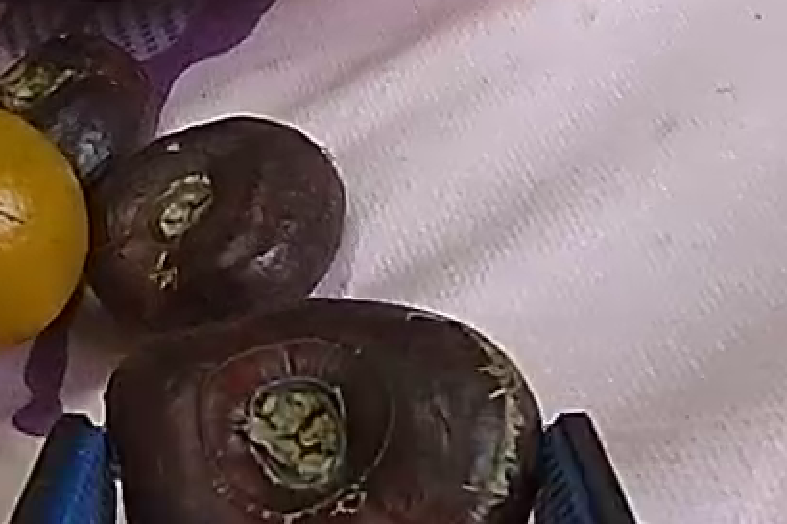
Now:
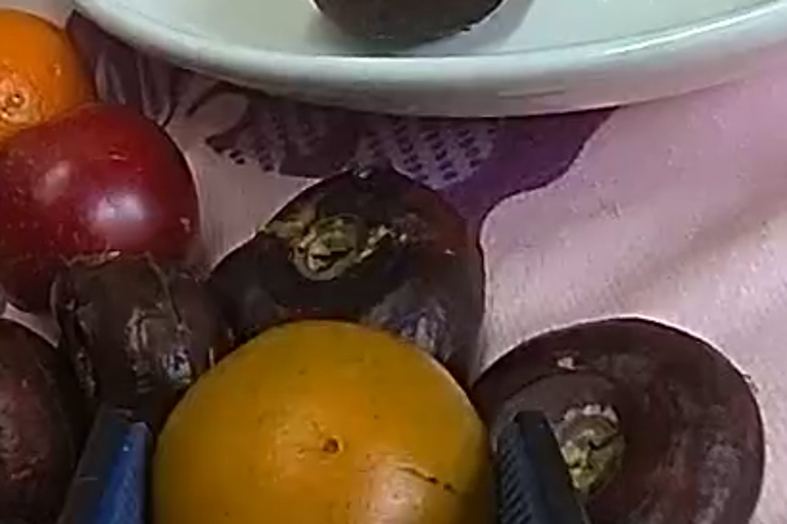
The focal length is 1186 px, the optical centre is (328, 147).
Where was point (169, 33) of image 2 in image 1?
out of view
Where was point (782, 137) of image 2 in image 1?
out of view
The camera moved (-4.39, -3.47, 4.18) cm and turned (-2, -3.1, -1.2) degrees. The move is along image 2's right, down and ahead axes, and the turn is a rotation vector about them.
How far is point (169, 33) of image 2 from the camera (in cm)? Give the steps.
Same point in image 1: out of view, so can't triangulate
Depth ≈ 19.8 cm
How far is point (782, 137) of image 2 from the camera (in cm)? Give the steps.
Same point in image 1: out of view, so can't triangulate
Depth ≈ 18.6 cm
